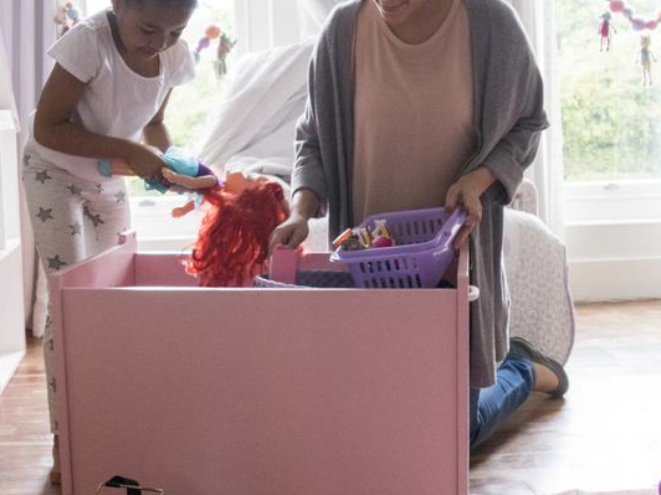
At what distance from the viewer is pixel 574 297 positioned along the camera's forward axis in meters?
3.75

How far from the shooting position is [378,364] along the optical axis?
1.61 meters

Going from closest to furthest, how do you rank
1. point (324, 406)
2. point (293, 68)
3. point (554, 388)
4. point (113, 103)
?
point (324, 406)
point (113, 103)
point (554, 388)
point (293, 68)

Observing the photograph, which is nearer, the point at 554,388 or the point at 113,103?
the point at 113,103

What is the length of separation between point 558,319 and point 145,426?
1320mm

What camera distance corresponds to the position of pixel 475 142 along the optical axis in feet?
5.70

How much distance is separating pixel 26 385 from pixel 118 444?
1148 mm

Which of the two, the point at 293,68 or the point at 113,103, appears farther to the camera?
the point at 293,68

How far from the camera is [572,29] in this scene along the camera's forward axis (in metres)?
3.77

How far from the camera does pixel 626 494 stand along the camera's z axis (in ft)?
6.31

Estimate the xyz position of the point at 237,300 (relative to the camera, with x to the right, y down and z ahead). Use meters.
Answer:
(-0.15, 0.09, 1.60)

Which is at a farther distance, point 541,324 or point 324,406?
point 541,324

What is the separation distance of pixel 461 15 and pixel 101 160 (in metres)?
0.75

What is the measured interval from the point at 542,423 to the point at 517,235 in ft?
1.72

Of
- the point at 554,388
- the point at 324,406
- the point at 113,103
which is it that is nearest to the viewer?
the point at 324,406

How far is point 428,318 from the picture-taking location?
159 centimetres

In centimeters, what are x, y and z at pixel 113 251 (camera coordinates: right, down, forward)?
(-43, 1, 194)

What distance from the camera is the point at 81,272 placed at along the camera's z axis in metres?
1.75

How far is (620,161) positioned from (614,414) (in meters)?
1.72

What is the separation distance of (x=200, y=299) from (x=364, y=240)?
289 mm

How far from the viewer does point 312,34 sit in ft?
11.6

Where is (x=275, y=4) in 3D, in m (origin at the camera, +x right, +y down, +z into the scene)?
(-0.21, -0.91, 3.63)

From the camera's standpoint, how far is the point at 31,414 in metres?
2.43
